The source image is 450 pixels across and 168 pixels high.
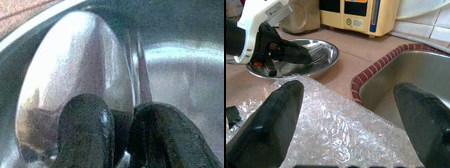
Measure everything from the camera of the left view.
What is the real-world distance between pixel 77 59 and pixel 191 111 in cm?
4.9

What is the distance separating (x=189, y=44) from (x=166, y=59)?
0.01m

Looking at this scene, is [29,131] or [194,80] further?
[194,80]

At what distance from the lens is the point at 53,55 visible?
0.409 ft

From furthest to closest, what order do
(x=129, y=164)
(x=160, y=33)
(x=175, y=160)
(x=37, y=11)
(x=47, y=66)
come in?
(x=37, y=11), (x=160, y=33), (x=47, y=66), (x=129, y=164), (x=175, y=160)

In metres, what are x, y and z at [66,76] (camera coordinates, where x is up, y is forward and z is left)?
(0.003, 0.118, 0.017)

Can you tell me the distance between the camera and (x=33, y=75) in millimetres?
121

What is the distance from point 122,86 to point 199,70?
38mm

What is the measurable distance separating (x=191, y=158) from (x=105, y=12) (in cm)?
10.2

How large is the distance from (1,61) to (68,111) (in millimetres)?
77

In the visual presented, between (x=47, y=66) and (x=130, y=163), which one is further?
(x=47, y=66)

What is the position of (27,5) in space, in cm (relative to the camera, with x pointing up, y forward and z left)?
(4.4, 17.6, 4.7)

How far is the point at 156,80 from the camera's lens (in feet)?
0.45

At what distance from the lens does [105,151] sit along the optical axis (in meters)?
0.07

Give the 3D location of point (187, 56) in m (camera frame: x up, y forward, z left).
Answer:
(0.012, 0.141, -0.034)

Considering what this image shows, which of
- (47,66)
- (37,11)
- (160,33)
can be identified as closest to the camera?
(47,66)

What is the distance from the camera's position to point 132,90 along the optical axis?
0.412 feet

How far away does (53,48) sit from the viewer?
127 millimetres

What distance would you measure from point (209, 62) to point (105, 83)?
5.0 cm

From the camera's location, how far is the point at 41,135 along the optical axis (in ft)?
0.36

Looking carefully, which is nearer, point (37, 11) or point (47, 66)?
point (47, 66)

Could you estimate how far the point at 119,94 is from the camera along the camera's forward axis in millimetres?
118

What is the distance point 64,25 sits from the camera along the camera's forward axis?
13.5 cm
